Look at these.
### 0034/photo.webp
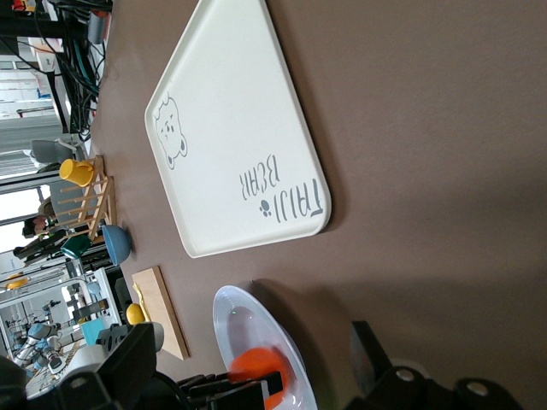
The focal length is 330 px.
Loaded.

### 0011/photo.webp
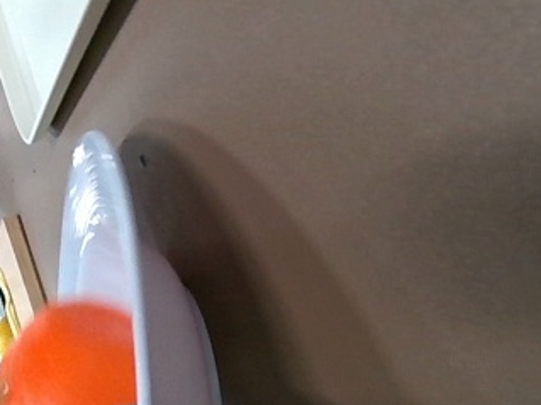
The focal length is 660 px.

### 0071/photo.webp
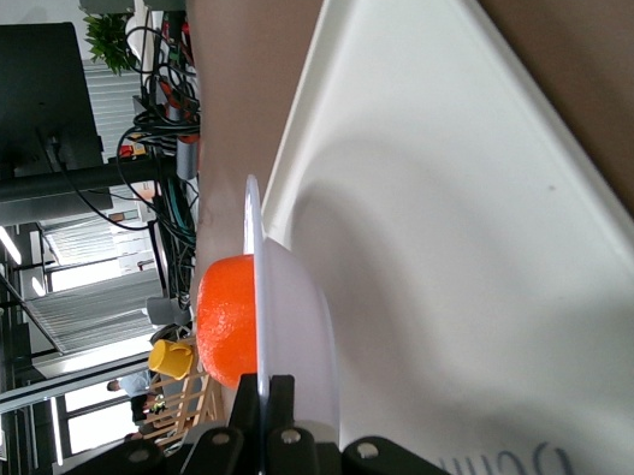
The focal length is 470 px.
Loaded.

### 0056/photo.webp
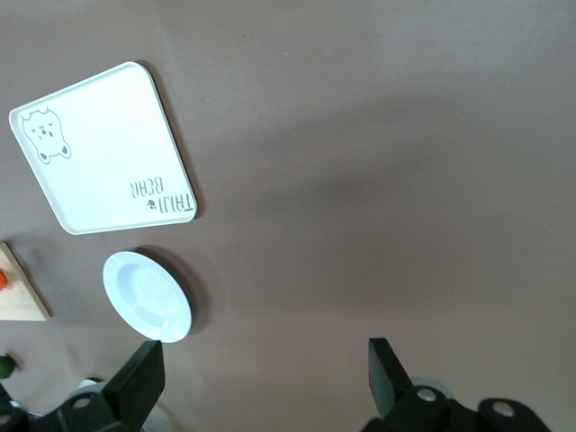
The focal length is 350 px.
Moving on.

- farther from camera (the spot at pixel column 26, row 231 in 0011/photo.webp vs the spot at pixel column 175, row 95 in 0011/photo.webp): spot at pixel column 26, row 231 in 0011/photo.webp
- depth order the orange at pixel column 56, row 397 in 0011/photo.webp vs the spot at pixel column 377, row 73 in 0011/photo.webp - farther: orange at pixel column 56, row 397 in 0011/photo.webp
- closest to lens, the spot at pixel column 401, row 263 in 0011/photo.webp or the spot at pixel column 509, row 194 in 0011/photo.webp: spot at pixel column 509, row 194 in 0011/photo.webp
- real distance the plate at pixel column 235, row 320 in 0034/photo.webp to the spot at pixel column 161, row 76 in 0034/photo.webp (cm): 38.3
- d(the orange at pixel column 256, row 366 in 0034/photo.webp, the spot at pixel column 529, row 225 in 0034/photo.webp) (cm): 31.6
